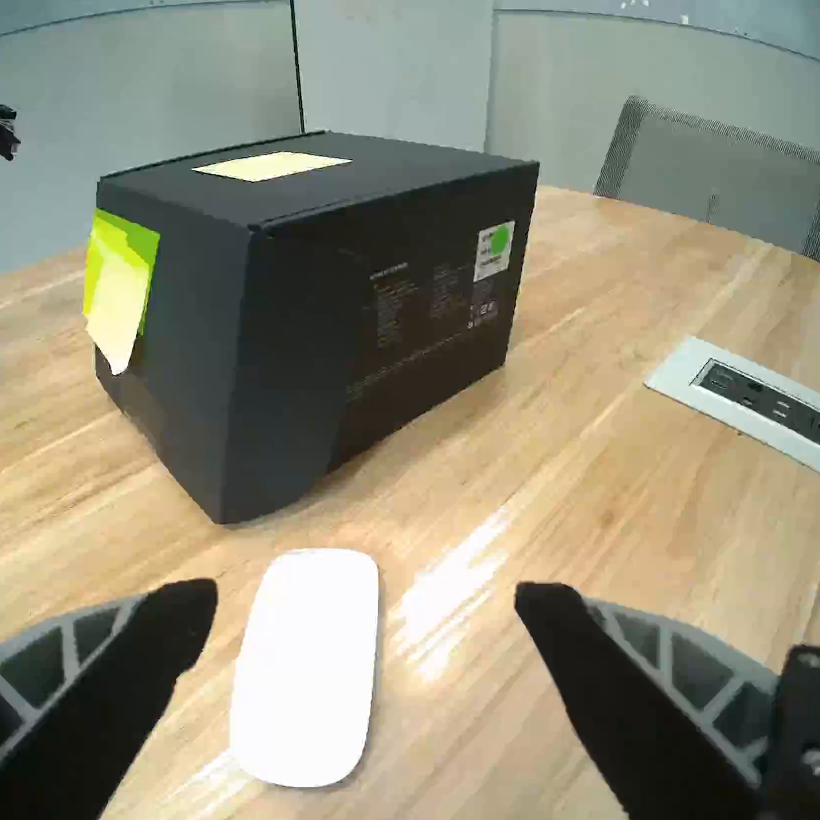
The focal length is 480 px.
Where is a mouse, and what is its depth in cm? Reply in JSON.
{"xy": [306, 672], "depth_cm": 19.6}
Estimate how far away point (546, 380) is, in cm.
37.5
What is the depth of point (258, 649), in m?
0.20
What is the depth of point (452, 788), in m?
0.17
